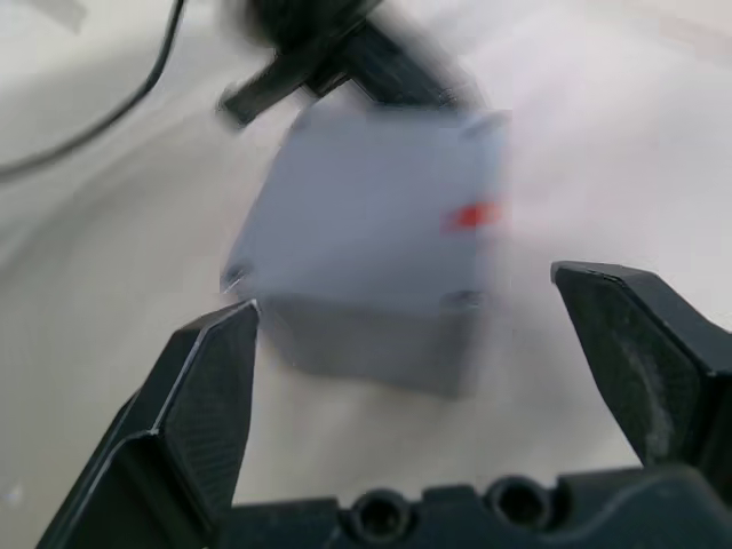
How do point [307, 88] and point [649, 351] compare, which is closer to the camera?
Point [649, 351].
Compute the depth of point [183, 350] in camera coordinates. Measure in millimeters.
74 mm.
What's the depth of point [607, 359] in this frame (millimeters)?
83 mm.
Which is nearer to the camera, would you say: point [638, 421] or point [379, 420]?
Point [638, 421].
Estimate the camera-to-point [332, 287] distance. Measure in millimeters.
106 mm.
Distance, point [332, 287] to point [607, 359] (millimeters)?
60 mm.
